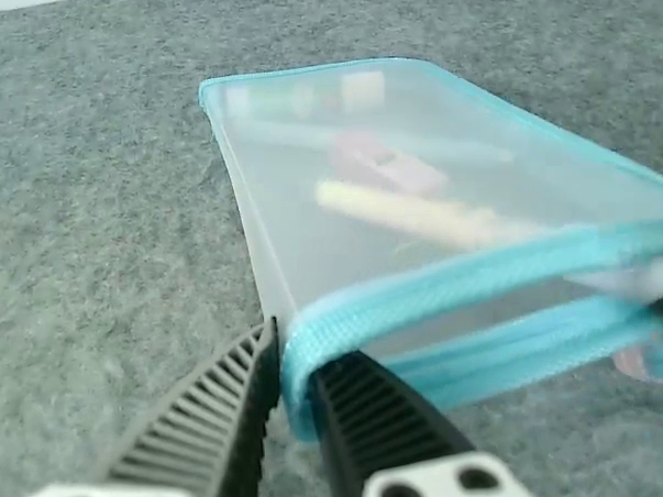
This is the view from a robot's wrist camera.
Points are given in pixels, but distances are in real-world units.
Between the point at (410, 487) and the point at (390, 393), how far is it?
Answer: 0.025 meters
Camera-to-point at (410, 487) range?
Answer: 0.073 meters
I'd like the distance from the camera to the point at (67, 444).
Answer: 0.183 meters
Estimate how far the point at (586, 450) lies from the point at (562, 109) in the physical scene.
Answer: 0.172 meters
